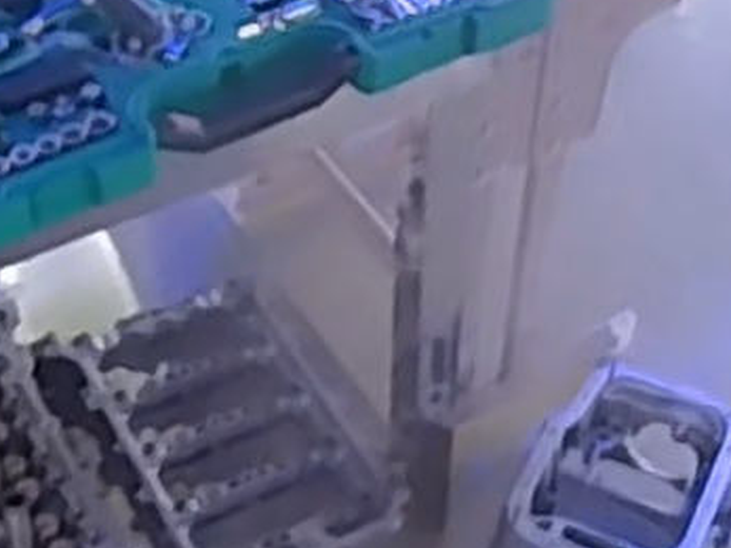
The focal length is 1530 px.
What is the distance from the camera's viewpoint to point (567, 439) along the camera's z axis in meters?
1.740

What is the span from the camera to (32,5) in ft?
3.829

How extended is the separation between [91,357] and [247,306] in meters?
0.195

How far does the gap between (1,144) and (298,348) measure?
77.0cm

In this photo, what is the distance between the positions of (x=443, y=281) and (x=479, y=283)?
0.295 feet

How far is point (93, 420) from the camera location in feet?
5.543

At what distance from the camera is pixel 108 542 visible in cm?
153.7

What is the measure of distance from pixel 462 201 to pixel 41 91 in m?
0.547

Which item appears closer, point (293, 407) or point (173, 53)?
point (173, 53)

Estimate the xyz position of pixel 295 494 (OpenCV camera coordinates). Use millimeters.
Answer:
(-75, 238, 1683)

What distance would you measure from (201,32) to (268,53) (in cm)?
5.5

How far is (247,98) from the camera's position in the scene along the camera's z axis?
1.112 m

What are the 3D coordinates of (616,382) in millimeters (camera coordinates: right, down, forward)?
(288, 124, 1777)

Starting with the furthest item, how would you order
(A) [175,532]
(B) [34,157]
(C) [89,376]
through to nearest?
(C) [89,376] > (A) [175,532] > (B) [34,157]

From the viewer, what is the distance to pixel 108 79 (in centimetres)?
111.1

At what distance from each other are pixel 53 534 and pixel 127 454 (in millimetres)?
159

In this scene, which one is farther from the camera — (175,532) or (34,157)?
(175,532)

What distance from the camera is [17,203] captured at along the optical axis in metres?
1.043

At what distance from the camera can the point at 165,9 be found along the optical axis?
1153mm

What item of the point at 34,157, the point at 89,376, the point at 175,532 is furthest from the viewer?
the point at 89,376

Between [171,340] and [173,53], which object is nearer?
[173,53]

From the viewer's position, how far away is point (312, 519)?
165.1 cm

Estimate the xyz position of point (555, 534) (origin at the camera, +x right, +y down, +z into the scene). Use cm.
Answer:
(19.7, 27.0, 162.3)
